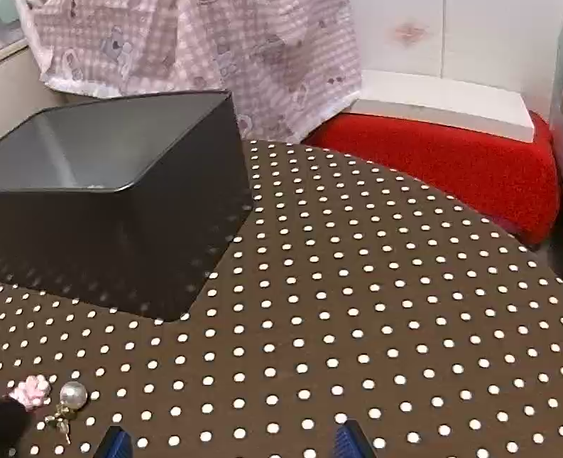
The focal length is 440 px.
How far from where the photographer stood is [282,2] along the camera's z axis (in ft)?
3.24

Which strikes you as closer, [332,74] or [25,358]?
[25,358]

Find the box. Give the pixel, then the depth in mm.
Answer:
[109, 233], 161 mm

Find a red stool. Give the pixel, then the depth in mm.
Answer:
(441,162), 1180 mm

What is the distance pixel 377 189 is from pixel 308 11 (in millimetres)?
986

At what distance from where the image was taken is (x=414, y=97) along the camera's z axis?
1205mm

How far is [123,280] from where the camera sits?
0.18 metres

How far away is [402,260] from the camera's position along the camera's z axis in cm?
20.4

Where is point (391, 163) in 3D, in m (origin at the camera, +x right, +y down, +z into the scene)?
(0.318, -0.199, 1.246)

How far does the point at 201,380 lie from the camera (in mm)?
161

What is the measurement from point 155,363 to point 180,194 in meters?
0.07

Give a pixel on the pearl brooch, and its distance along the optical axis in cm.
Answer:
(74, 395), 15.0 cm

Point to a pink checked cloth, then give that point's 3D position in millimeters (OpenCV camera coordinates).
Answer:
(201, 21), at (-133, -396, 755)

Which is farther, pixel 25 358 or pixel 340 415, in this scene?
pixel 25 358

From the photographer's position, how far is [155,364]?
16.9 cm

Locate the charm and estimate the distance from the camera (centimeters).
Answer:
(33, 389), 15.7 centimeters

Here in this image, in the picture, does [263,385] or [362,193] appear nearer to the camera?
[263,385]

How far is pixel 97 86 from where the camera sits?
2.922ft

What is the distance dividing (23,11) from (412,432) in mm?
1130

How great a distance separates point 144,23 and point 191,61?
12.6 centimetres

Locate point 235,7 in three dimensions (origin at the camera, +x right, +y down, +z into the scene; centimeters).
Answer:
(-7.9, -46.4, 82.7)

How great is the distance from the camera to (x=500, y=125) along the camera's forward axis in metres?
1.08
